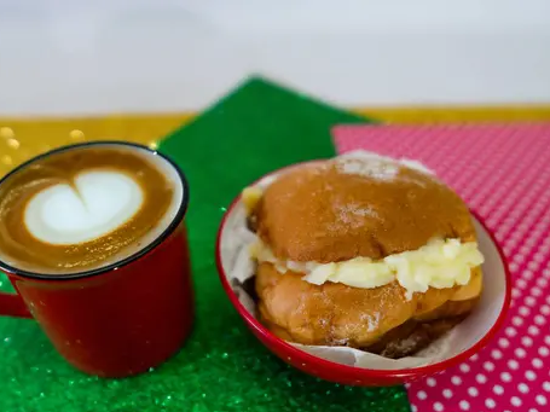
Q1. The cream filled bun width?
A. 0.091 m
B. 0.060 m
A1. A

Q2. How far is the latte art heart at pixel (84, 208) located from the red enamel mug at pixel (92, 299)?
A. 0.083 m
B. 0.043 m
A2. B

Q3. What length does the latte art heart have?
A. 0.029 m
B. 0.050 m
C. 0.016 m
D. 0.009 m
A3. B

